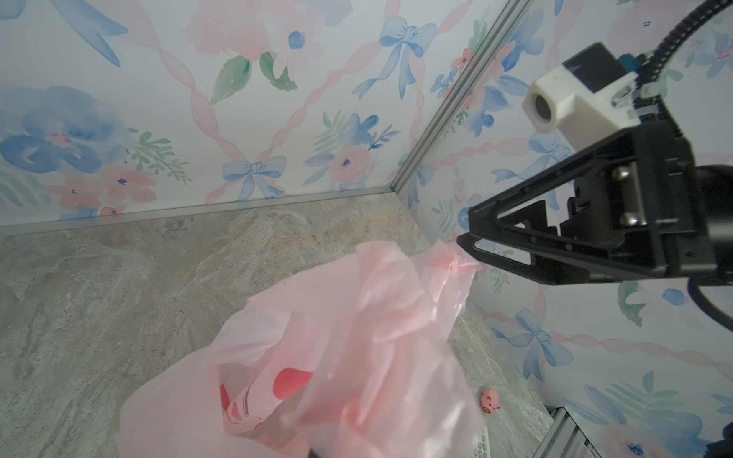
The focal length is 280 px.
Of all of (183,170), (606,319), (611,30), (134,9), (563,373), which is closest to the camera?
(134,9)

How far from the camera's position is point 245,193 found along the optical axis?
25.59 inches

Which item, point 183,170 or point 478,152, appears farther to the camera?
point 478,152

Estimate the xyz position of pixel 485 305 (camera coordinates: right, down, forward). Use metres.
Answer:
(0.342, 0.211, 0.832)

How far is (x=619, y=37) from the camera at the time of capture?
1.892 ft

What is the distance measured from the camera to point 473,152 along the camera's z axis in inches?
31.70

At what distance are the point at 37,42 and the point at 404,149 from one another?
763 mm

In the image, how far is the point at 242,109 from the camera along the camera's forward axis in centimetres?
50.8

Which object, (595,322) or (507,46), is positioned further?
(507,46)

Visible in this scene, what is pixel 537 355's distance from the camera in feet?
2.449

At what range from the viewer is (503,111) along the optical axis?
2.420 feet

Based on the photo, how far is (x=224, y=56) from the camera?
1.419ft

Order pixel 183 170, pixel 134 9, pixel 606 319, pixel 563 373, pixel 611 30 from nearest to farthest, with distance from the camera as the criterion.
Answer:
pixel 134 9
pixel 183 170
pixel 611 30
pixel 606 319
pixel 563 373

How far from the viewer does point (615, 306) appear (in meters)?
0.619

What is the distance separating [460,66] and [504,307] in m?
0.605

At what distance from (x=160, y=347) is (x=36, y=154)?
31.4 centimetres

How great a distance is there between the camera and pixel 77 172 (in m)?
0.419

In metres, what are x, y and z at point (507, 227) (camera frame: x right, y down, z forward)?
(0.077, 0.000, 0.161)

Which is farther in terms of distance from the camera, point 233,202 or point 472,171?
point 472,171

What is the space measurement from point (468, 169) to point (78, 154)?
2.753ft

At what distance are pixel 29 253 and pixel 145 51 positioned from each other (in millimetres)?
338

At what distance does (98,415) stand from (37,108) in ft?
1.256

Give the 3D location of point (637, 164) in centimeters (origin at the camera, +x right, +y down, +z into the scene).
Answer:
(12.2, -2.7, 13.8)
